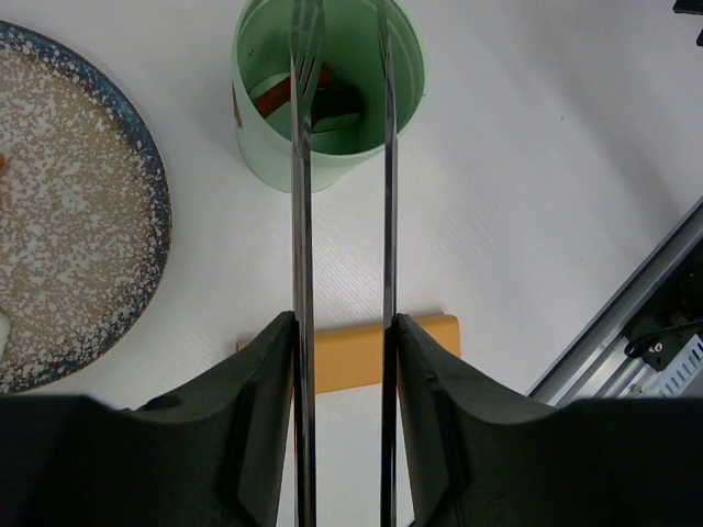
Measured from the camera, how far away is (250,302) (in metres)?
0.373

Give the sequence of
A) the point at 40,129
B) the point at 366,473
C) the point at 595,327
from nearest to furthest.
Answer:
the point at 40,129, the point at 366,473, the point at 595,327

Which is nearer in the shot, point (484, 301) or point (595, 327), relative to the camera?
point (484, 301)

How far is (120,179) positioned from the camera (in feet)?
1.098

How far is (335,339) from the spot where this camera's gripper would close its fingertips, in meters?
0.224

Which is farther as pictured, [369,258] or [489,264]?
[489,264]

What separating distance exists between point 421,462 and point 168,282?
0.312 metres

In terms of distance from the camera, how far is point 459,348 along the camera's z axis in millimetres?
394

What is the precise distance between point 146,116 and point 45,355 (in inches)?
7.96

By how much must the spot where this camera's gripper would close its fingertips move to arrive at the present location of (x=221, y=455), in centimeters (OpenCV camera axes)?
(-1.6, 0.6, -9.2)

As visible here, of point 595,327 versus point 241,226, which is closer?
point 241,226

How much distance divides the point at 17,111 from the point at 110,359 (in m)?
0.201

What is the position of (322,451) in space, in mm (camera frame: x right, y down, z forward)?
(-29, 171, 396)

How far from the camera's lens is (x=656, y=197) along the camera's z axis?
0.478m

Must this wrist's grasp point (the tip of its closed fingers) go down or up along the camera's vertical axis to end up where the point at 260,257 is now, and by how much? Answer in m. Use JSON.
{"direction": "up", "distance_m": 0.028}

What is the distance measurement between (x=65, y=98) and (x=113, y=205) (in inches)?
3.40

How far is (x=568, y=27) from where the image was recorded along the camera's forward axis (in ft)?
1.425

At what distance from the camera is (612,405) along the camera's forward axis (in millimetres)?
35

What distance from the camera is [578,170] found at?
449 mm

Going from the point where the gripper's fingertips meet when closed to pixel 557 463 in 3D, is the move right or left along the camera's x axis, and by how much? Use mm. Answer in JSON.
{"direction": "right", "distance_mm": 21}

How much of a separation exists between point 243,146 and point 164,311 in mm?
151

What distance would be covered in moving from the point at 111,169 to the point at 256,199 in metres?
0.114

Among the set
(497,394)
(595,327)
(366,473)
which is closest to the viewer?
(497,394)

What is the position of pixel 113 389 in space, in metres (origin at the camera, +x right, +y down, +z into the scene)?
(-0.197, 0.100, 0.349)

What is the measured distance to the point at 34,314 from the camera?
0.325 meters

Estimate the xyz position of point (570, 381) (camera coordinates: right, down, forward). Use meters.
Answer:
(0.236, 0.124, 0.461)

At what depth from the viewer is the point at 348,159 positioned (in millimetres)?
232
